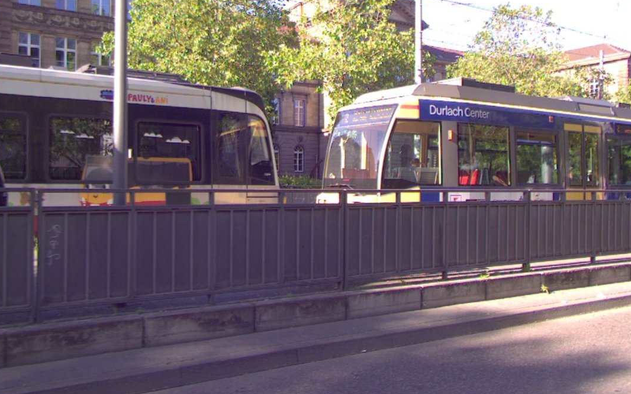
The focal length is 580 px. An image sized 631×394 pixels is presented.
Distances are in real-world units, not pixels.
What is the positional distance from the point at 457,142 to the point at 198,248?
8.37m

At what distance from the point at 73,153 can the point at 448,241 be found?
314 inches

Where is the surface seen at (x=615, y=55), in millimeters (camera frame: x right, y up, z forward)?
(35589, 16337, 73419)

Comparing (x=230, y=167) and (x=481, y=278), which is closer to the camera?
(x=481, y=278)

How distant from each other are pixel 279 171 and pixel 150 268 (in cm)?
919

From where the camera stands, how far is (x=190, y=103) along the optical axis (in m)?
12.0

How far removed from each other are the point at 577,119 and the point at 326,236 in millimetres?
11239

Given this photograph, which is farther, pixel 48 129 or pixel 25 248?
pixel 48 129

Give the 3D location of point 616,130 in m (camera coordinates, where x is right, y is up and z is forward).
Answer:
(7.68, 1.67, 15.90)

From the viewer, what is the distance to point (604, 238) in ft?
28.0

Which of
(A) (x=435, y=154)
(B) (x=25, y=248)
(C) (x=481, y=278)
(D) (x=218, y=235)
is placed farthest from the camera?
(A) (x=435, y=154)

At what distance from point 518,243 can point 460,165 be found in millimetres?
5868

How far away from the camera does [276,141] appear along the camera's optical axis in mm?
13674

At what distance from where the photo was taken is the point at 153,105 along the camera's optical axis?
38.0 ft

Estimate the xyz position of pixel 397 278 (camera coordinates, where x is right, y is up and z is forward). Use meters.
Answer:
(0.85, -0.83, 6.37)

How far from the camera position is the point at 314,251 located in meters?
5.57

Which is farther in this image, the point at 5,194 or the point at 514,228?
the point at 514,228

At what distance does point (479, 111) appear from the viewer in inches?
499

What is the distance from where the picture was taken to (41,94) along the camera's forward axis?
10.2 meters

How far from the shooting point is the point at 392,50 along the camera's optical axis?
20.5 metres

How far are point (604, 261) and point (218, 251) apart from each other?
5.76 metres

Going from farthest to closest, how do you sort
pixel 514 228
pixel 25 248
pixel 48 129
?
1. pixel 48 129
2. pixel 514 228
3. pixel 25 248

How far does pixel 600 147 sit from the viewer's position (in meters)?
15.4
